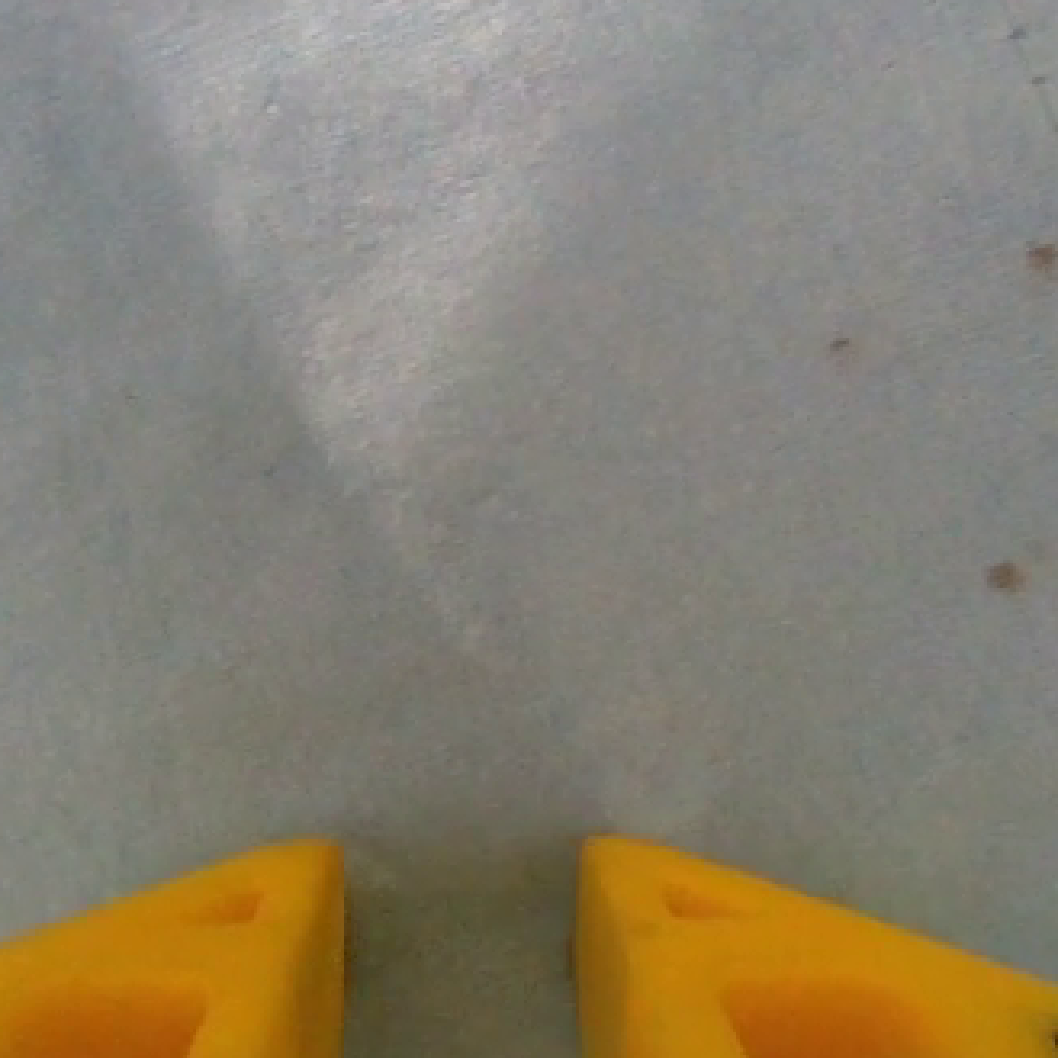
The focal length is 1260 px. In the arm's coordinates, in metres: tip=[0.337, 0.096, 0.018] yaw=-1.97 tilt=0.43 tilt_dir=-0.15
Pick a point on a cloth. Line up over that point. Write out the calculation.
Cloth: at (686, 258)
Where the gripper would land: (469, 880)
Offset right in the picture ≈ 0.016 m
Offset up in the picture ≈ 0.048 m
Picture right, in the arm's axes = (cos(yaw), sin(yaw)) = (cos(-1.97), sin(-1.97)) = (-0.389, -0.921)
Picture up, in the arm's axes = (-sin(yaw), cos(yaw)) = (0.921, -0.389)
Move = offset right × picture right + offset up × picture up = 0.016 × (-0.389, -0.921) + 0.048 × (0.921, -0.389) = (0.038, -0.033) m
Goal = tip + move = (0.337, 0.096) + (0.038, -0.033) = (0.375, 0.063) m
Length of the move = √(0.038² + (-0.033)²) = 0.050 m
Lined up already (within 0.02 m)? 0.050 ≥ 0.02, so no
